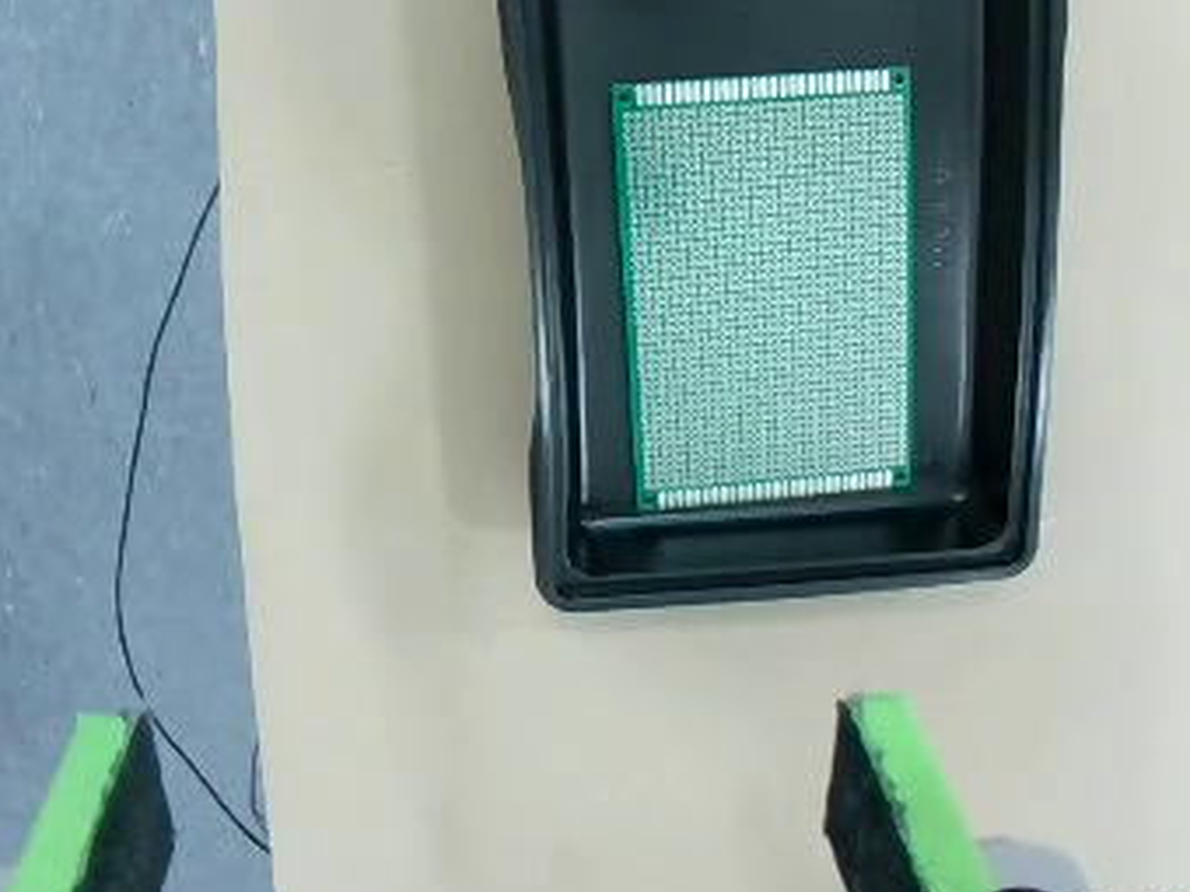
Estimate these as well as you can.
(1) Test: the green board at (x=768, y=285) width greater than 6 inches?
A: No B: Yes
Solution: A
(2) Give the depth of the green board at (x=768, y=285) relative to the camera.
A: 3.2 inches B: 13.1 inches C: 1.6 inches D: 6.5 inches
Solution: B
